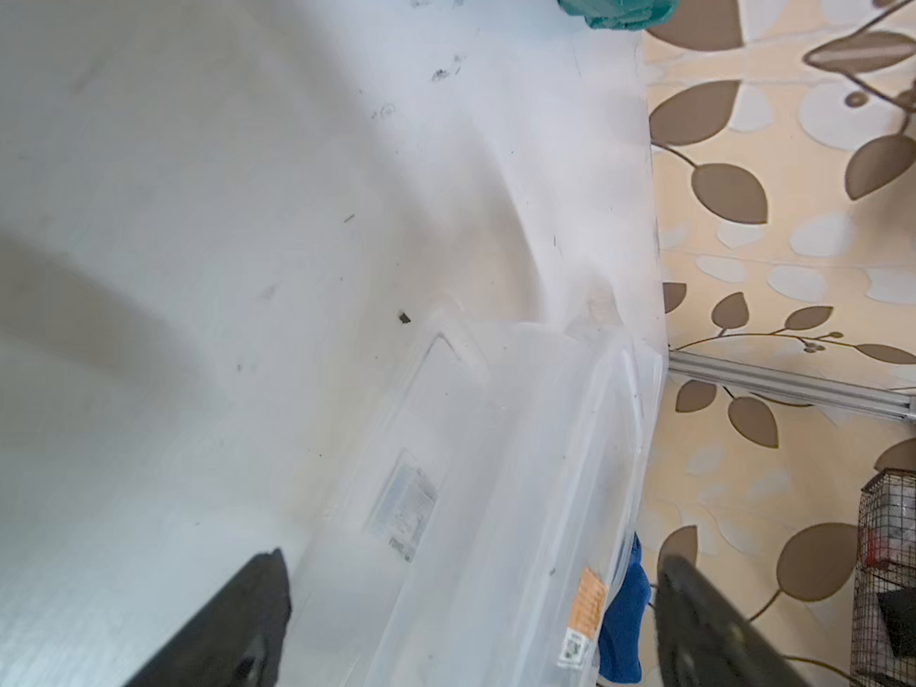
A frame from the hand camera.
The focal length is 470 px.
Project the fingertip-to-label @ 400,517 vector onto the approach axis: how long is it? Tell me briefly.
Close to 0.083 m.

Does the label @ 400,517 lie left or right of the jaws? Tell me briefly.
I'd say left.

